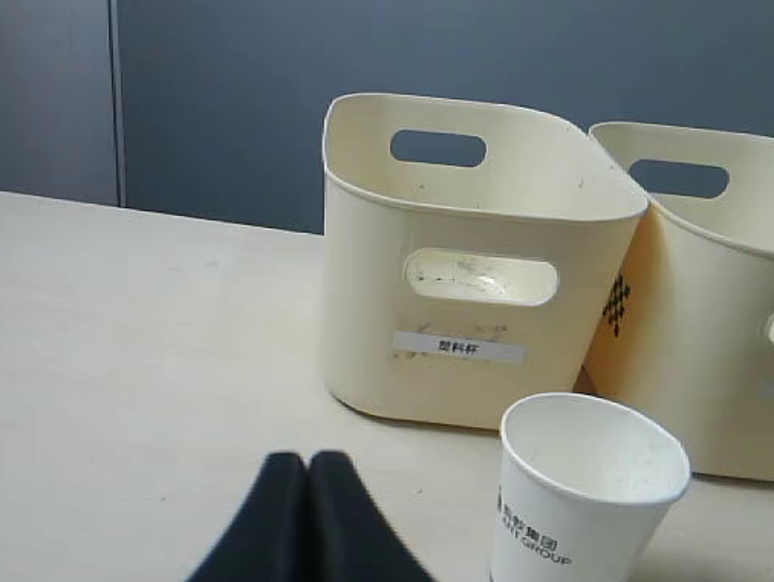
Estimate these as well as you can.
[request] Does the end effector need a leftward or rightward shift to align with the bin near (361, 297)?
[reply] right
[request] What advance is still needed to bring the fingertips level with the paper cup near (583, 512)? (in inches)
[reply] approx. 6.3 inches
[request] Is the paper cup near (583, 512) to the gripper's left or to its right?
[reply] right
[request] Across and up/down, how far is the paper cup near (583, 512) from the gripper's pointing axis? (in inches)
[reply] right: 4.5 inches, then down: 4.5 inches
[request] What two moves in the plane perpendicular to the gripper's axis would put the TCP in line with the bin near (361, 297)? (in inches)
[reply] right: 1.5 inches, then down: 3.1 inches
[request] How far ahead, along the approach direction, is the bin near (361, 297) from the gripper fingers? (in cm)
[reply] approx. 32.1 centimeters
